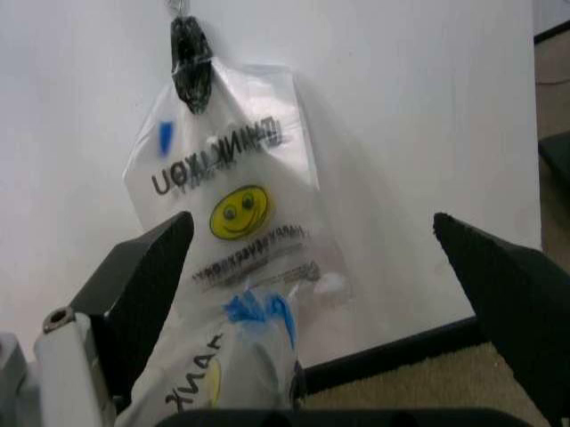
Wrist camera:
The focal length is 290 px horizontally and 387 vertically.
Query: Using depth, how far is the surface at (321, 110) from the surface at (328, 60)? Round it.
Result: 6 centimetres
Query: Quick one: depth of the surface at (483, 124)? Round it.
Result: 47 centimetres
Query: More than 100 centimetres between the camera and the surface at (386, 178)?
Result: no
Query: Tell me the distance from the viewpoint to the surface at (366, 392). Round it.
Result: 60 centimetres
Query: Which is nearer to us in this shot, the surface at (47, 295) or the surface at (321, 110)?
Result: the surface at (321, 110)
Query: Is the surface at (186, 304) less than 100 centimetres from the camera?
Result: yes
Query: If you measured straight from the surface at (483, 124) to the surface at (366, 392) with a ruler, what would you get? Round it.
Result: 44 centimetres
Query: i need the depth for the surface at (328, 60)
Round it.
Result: 46 centimetres
